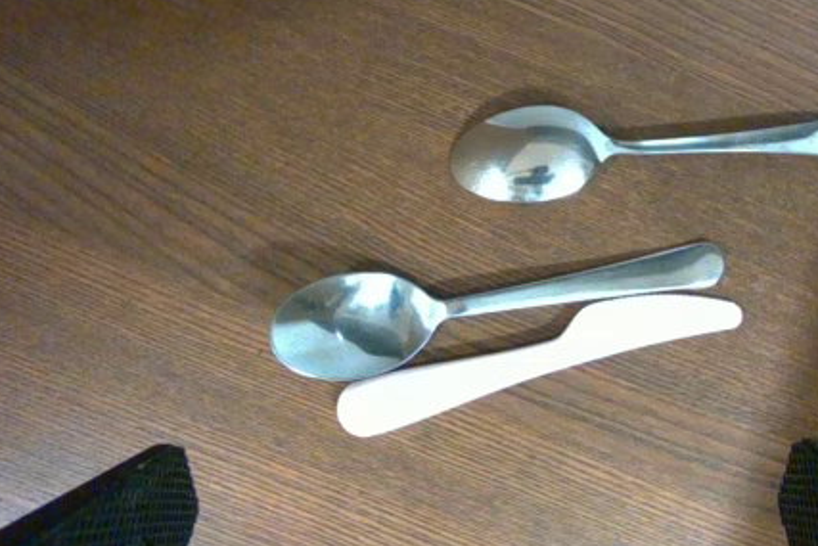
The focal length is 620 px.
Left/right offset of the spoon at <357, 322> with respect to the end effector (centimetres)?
Should be 5.2cm to the left.
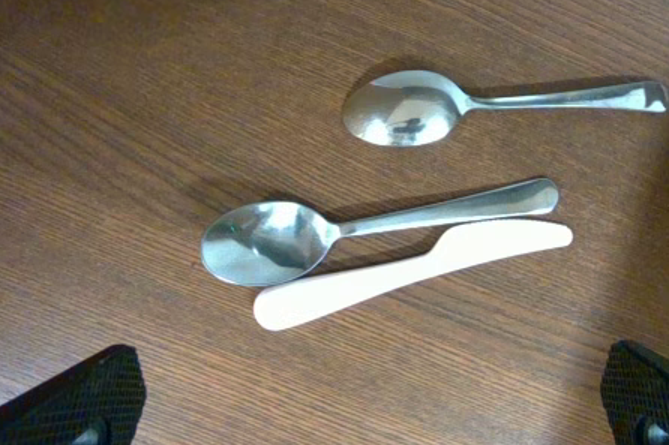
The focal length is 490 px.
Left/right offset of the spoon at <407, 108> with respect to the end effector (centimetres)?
Should be 1.6cm to the right.
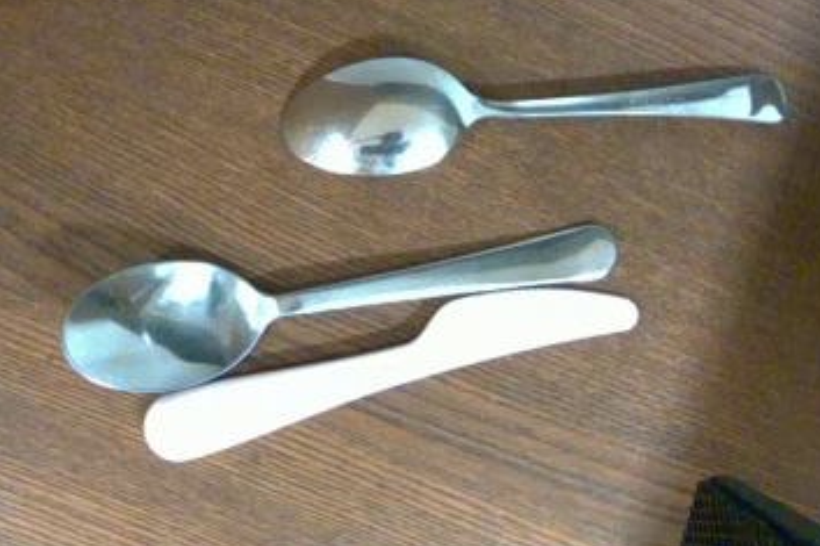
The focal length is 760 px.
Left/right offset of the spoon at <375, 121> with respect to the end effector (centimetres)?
Should be 1.4cm to the right.
